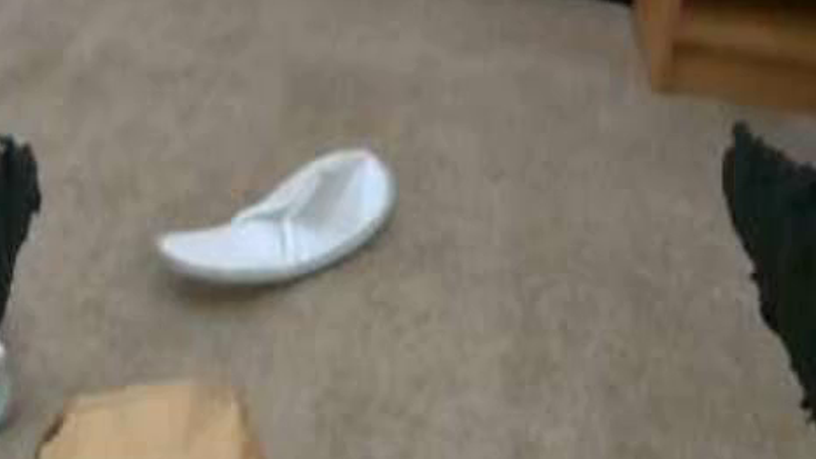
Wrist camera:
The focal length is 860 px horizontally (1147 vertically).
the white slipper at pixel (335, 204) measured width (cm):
8
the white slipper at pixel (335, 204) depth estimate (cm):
82
